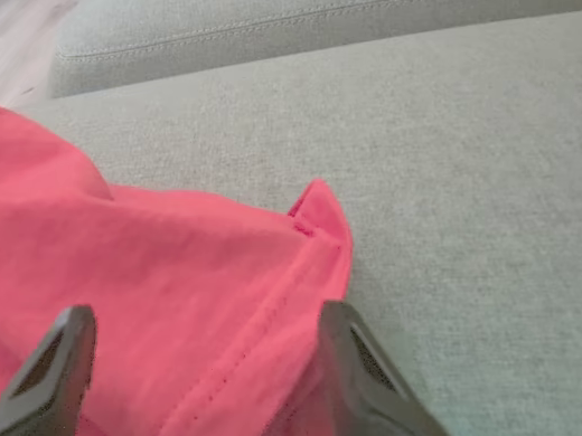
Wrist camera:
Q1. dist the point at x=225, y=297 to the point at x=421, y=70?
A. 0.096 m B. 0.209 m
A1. B

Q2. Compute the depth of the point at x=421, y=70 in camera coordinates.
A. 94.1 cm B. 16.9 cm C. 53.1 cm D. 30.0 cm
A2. D

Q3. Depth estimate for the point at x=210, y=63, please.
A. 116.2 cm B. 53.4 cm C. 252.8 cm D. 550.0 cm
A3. B

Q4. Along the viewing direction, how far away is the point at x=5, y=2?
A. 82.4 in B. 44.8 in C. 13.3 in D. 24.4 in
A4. A

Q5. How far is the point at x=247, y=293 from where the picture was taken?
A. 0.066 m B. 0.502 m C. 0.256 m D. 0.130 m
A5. D

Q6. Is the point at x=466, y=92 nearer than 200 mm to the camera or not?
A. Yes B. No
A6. B

